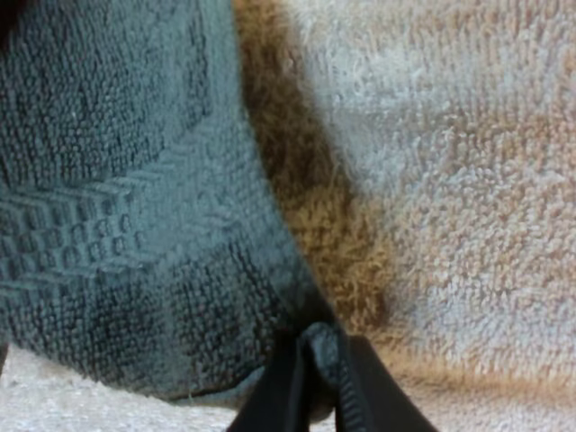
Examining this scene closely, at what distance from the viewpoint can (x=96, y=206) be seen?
0.147 metres

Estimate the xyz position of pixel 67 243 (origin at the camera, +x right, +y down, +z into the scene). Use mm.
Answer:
(-61, 5, 148)

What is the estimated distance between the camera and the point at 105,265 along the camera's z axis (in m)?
0.147

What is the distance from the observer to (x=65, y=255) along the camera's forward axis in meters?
0.148

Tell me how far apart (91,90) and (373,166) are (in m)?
0.079

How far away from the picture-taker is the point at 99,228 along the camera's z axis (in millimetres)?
147

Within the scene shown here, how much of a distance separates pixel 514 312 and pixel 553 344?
14 millimetres

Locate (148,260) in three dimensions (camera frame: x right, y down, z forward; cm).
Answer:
(-3.9, 0.9, 14.6)

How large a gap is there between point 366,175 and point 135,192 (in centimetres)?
6.4

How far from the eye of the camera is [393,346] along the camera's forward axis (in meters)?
0.164

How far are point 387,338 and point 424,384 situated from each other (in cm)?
1.8

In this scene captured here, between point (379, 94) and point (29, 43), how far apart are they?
0.305 feet

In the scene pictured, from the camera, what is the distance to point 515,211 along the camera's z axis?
0.502 ft

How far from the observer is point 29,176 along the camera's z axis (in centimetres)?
14.7

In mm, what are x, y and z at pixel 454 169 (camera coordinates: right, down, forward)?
(45, -15, 153)

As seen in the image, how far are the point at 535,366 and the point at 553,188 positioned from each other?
5.2 cm

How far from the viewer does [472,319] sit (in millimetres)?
160

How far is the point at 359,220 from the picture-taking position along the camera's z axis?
15.9cm
